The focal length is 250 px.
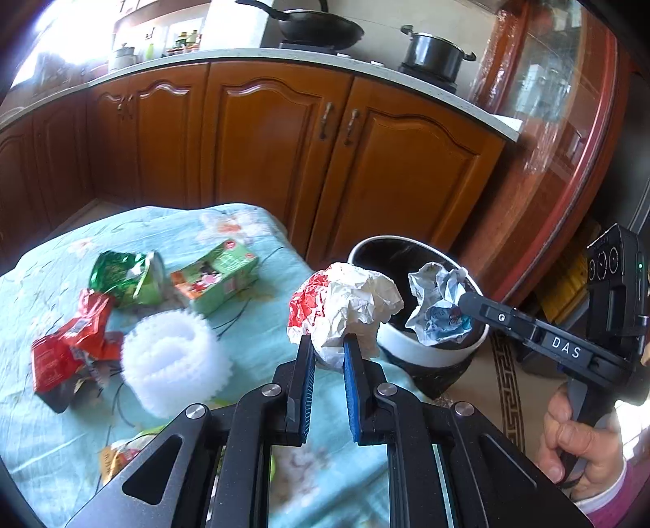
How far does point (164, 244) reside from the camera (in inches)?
10.47

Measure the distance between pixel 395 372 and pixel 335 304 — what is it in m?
0.14

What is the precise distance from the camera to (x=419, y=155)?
1.953ft

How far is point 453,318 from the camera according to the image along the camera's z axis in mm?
184

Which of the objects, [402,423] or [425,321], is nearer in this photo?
[402,423]

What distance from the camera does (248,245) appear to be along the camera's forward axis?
0.966ft

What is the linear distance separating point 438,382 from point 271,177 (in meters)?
0.72

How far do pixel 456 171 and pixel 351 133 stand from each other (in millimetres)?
312

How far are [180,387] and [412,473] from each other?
143mm

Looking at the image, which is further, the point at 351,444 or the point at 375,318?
the point at 351,444

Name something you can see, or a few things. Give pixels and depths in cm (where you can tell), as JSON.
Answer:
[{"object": "green juice carton", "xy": [215, 276], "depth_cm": 21.9}, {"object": "crushed green cup", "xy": [128, 280], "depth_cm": 18.1}, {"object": "light blue floral tablecloth", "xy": [49, 455]}, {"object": "red wrapper", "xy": [70, 340]}]

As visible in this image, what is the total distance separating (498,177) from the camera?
0.63 m

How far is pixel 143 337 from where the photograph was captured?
131mm

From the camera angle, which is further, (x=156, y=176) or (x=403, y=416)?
(x=156, y=176)

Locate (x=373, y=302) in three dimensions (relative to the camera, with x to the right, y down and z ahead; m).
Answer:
(0.021, 0.011, 0.116)

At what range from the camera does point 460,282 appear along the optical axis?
19.3 centimetres

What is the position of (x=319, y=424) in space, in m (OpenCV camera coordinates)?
(-0.007, 0.112, 0.170)

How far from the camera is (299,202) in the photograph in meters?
0.77
